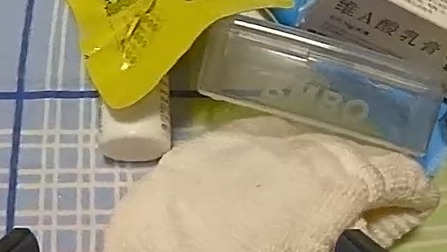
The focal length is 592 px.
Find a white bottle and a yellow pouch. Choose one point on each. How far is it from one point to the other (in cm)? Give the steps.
White bottle: pixel (132, 132), depth ≈ 21.3 cm
Yellow pouch: pixel (149, 6), depth ≈ 22.3 cm
Offset across the image ≈ 4.8 cm
Depth offset = 22.3 − 21.3 = 1.0 cm
Distance = √(offset across the image² + depth offset²) = √(4.8² + 1.0²) = 4.9 cm
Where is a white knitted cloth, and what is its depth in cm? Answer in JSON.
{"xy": [251, 227], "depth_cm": 17.1}
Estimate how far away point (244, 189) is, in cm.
18.1
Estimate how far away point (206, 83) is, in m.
0.20
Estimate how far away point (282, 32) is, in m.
0.20
